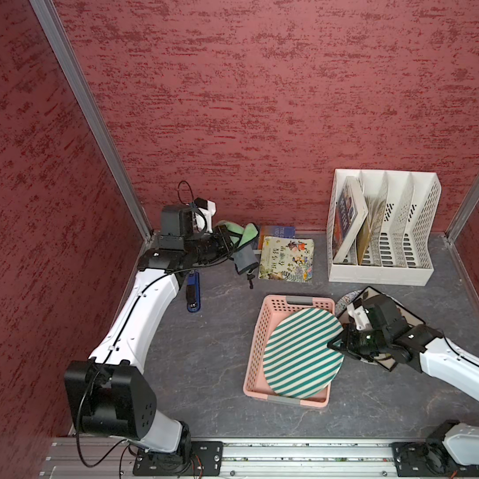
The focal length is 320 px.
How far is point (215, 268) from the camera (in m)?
1.121
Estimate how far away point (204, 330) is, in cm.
97.4
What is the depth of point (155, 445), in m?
0.570
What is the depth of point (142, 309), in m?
0.498
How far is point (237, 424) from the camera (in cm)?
80.5
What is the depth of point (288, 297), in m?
0.933
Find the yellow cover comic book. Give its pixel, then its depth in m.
(370, 229), 0.921 m
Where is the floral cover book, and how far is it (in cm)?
(282, 258), 113.0 cm
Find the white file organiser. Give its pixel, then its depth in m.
(382, 227), 1.047 m
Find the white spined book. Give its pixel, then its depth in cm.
(352, 212), 95.1 cm
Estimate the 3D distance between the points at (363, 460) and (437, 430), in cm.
19.8
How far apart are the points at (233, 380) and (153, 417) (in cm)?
39.8
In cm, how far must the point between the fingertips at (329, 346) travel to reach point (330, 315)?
8.8
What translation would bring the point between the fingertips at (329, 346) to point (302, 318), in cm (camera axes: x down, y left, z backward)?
-5.4, 6.4, -10.0
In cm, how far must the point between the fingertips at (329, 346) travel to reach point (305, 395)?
13.4
